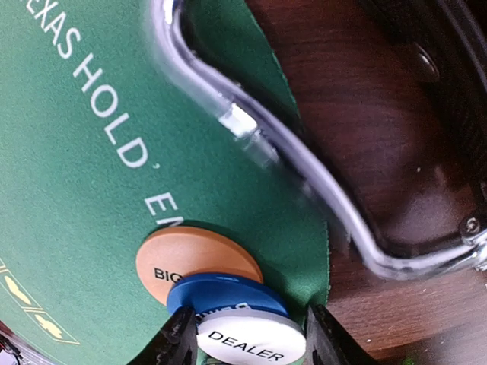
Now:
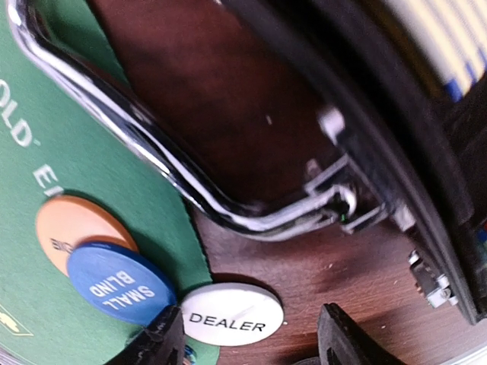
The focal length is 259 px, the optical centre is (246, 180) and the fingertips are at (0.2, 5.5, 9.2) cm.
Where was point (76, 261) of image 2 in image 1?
[183, 292]
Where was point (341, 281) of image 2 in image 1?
[421, 302]
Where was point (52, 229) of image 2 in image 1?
[159, 258]
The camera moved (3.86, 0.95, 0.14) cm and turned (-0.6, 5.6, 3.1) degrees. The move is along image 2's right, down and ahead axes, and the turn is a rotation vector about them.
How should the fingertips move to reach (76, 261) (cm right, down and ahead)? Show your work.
Match in image 1: (183, 292)
Lens distortion: too large to triangulate
Depth by eye: about 8.3 cm
Right of the camera: about -6.7 cm
Down from the camera: about 3.2 cm
Offset = (right, down, depth) - fingertips = (-6.7, 3.2, 8.3) - (0.2, 5.5, 9.2) = (-6.9, -2.3, -0.9) cm
Between the fingers? no
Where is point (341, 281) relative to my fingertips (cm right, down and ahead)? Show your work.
Match in image 1: (421, 302)
Lens distortion: too large to triangulate
Depth by eye: about 9.7 cm
Right of the camera: about 3.9 cm
Down from the camera: about 4.2 cm
Offset = (right, down, depth) - fingertips = (3.9, 4.2, 9.7) - (0.2, 5.5, 9.2) = (3.7, -1.3, 0.5) cm
Between the fingers? maybe
